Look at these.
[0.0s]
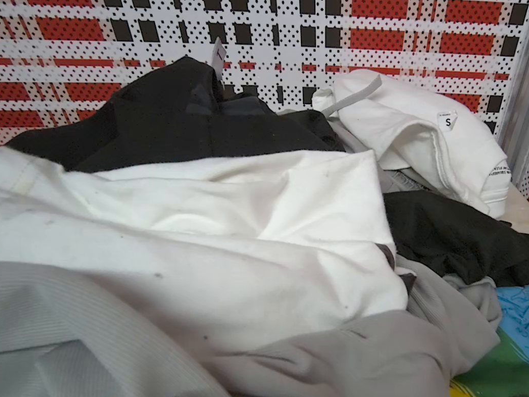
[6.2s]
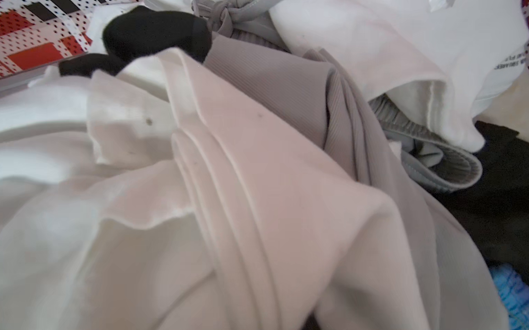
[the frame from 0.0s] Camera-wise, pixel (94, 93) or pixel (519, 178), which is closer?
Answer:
Pixel (519, 178).
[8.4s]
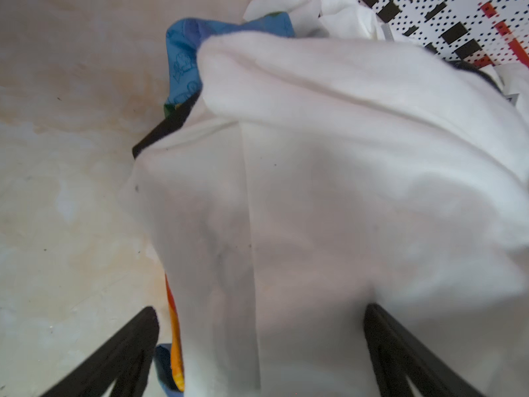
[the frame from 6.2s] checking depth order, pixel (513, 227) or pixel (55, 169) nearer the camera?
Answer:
Pixel (55, 169).
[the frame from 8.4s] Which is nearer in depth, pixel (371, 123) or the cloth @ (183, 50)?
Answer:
Pixel (371, 123).
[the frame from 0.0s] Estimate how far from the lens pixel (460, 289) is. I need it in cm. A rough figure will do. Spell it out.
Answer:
Twenty-two centimetres.
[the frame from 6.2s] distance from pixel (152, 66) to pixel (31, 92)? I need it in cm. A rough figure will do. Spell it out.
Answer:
Six centimetres.
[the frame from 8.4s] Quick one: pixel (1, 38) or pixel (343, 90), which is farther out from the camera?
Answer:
Pixel (1, 38).
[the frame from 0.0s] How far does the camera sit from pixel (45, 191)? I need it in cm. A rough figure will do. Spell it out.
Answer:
Twenty centimetres.
